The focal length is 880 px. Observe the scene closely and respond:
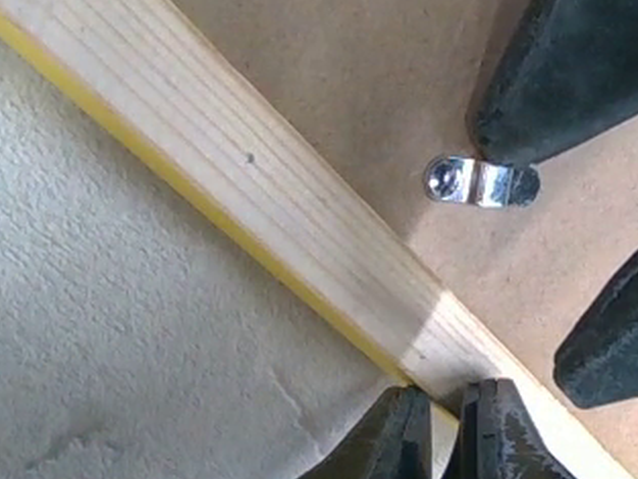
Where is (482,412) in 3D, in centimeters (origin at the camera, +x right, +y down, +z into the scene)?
(2.3, 2.4, 12.1)

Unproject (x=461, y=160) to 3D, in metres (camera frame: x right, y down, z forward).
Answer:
(0.024, -0.013, 0.144)

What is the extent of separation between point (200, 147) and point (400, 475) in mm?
47

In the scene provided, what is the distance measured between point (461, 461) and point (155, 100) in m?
0.056

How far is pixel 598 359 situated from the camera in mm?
104

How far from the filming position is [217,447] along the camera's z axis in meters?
0.147

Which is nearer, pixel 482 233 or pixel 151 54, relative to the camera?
pixel 151 54

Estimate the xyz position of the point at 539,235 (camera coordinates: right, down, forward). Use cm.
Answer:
(4.0, -0.1, 15.6)

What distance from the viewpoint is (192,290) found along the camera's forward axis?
138 millimetres

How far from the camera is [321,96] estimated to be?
0.426ft

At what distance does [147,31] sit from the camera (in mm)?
108

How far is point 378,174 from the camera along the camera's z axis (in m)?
0.137

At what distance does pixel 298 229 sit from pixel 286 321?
0.029 m

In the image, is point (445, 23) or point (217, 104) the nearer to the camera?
point (217, 104)

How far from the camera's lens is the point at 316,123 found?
0.429 ft

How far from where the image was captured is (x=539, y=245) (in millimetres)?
157

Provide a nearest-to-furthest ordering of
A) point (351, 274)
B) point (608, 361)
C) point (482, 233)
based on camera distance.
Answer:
point (608, 361)
point (351, 274)
point (482, 233)

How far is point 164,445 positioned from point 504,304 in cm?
6.2

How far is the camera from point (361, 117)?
0.439ft

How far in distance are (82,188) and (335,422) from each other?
60 mm

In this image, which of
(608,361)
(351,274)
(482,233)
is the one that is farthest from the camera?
(482,233)

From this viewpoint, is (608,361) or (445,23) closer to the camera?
(608,361)
